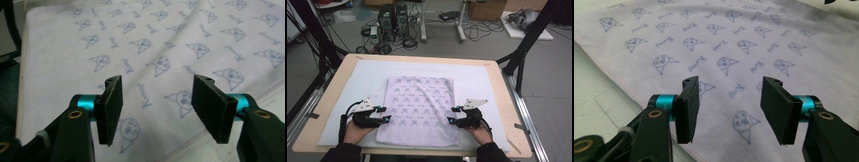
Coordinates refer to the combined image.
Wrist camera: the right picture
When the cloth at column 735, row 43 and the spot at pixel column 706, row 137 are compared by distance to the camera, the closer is the spot at pixel column 706, row 137.
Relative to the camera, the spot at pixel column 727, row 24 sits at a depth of 264 millimetres.
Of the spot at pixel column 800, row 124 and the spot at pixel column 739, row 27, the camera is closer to the spot at pixel column 800, row 124.
